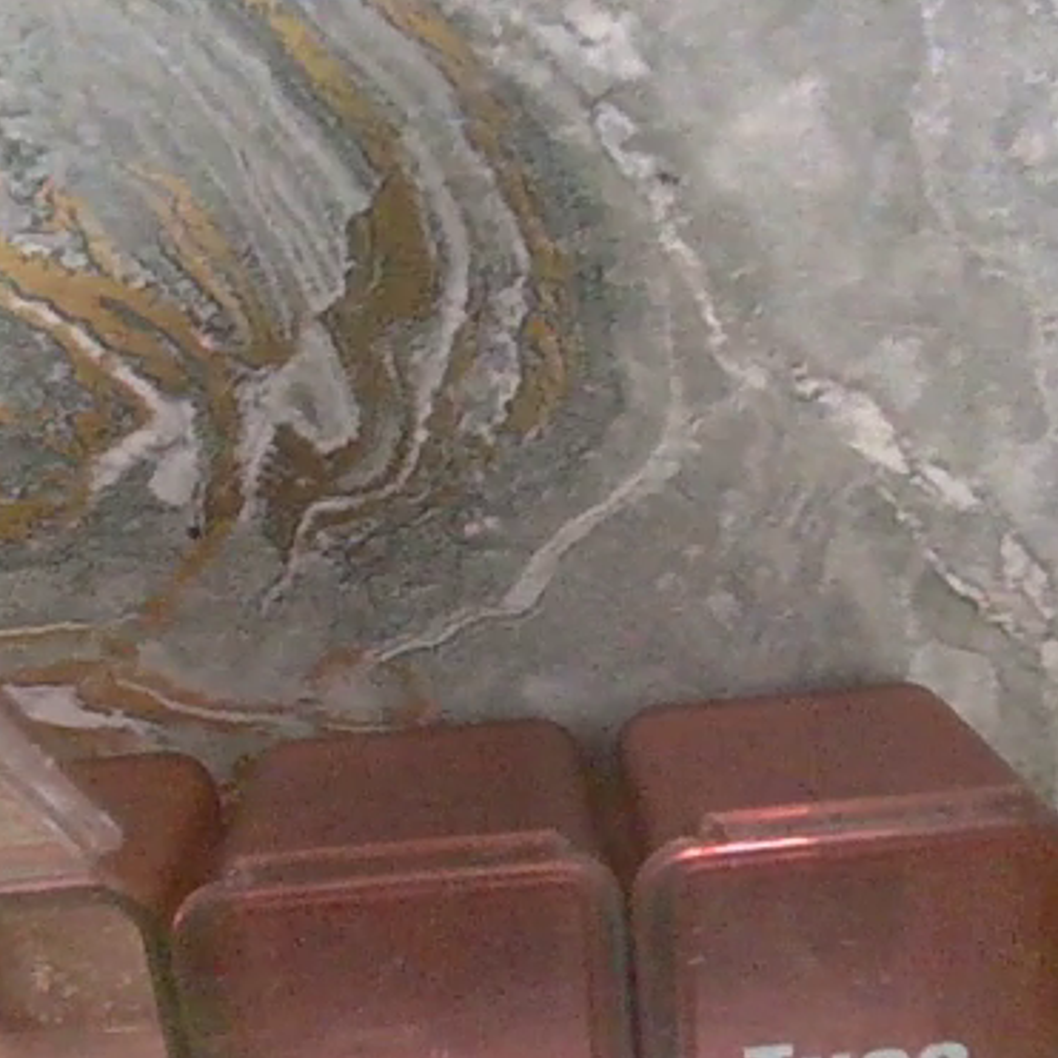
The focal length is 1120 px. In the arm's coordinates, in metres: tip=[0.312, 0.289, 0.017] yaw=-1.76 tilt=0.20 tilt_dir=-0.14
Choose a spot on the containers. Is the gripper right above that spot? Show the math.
Containers: at (637, 973)
Where the gripper would land: (481, 939)
Gap right in the picture ≈ 0.010 m
Gap up in the picture ≈ 0.010 m, after correcting for the viewing angle (in raw pixels, the point is below the landing spot)
Picture right, in the arm's axes = (cos(yaw), sin(yaw)) = (cos(-1.76), sin(-1.76)) = (-0.188, -0.982)
Picture up, in the arm's axes = (-sin(yaw), cos(yaw)) = (0.982, -0.188)
Move = gap right × picture right + gap up × picture up = 0.010 × (-0.188, -0.982) + 0.010 × (0.982, -0.188) = (0.008, -0.012) m
Goal = tip + move = (0.312, 0.289) + (0.008, -0.012) = (0.320, 0.277) m
Length of the move = √(0.008² + (-0.012)²) = 0.014 m
Lined up (within 0.02 m)? 0.014 < 0.02, so yes
